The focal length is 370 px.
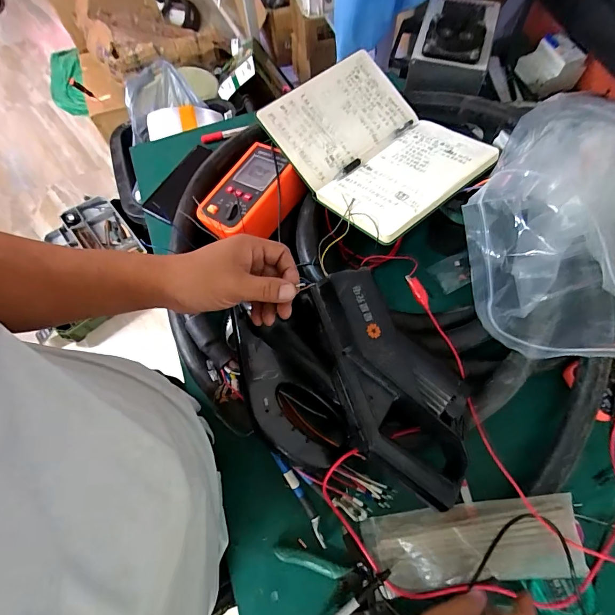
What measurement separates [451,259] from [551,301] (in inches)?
6.00

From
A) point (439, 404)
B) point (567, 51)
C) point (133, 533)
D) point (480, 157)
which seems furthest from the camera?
point (567, 51)

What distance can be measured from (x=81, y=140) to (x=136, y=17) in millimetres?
608

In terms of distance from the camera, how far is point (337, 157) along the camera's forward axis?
1.761 feet

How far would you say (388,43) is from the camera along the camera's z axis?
807 mm

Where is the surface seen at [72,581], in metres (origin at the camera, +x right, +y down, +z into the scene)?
(-0.128, 0.149, 0.203)

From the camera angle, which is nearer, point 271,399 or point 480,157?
point 271,399

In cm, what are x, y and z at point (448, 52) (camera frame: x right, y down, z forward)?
(22.3, -40.3, 58.9)

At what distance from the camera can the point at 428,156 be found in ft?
1.717

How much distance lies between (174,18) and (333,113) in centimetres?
226.8

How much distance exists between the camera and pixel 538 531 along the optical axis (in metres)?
0.392

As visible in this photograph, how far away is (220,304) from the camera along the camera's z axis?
33.6 cm

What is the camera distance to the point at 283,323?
451 mm

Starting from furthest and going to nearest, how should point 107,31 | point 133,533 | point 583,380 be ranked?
point 107,31 > point 583,380 > point 133,533

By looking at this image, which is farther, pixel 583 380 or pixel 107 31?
pixel 107 31

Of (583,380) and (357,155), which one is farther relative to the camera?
(357,155)

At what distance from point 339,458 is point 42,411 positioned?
281 millimetres

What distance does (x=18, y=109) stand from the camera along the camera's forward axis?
6.211 ft

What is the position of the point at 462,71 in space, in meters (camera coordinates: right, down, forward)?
(0.246, -0.375, 0.593)

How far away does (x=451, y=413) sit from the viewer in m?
0.396

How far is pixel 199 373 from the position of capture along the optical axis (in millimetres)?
493

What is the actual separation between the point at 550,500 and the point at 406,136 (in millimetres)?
497

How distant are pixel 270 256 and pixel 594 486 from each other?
461 mm
